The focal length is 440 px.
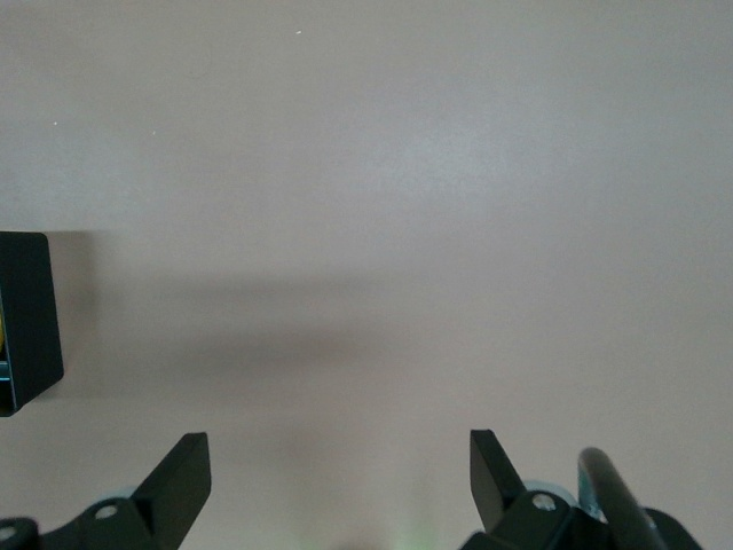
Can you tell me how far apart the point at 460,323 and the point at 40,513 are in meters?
0.741

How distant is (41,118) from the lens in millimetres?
620

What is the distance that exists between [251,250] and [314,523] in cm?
44.4

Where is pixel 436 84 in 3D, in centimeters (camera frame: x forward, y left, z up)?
(59.8, -9.1, 26.1)

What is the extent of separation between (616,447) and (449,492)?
263 millimetres

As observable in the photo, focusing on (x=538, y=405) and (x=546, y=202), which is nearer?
(x=546, y=202)

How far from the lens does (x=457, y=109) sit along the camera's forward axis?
60.2cm

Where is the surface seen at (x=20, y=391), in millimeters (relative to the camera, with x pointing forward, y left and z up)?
(565, 450, -147)

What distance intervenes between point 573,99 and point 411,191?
0.820ft

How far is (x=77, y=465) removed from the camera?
700 millimetres

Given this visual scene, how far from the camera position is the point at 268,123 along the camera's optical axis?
0.612 meters

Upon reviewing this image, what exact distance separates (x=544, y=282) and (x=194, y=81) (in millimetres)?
566

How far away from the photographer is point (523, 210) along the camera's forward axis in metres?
0.620

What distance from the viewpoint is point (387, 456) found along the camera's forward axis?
681 millimetres

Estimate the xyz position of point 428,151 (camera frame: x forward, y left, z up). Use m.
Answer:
(0.612, -0.082, 0.173)

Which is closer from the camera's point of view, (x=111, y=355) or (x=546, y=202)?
(x=546, y=202)

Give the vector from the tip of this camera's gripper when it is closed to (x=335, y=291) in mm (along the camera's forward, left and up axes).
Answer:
(481, 39, 38)

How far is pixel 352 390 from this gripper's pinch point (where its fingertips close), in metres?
0.515

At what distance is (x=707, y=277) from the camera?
625 mm

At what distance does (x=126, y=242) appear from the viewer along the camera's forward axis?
2.110 feet

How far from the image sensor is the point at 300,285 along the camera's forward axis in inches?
25.39

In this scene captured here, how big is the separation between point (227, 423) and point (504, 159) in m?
0.565

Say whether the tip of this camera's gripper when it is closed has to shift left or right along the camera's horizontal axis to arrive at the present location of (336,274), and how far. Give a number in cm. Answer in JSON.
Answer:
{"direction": "left", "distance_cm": 3.7}

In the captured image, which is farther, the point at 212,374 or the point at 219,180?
the point at 212,374

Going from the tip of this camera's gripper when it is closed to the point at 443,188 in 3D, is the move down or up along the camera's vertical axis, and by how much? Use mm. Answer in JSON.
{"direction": "up", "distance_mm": 183}
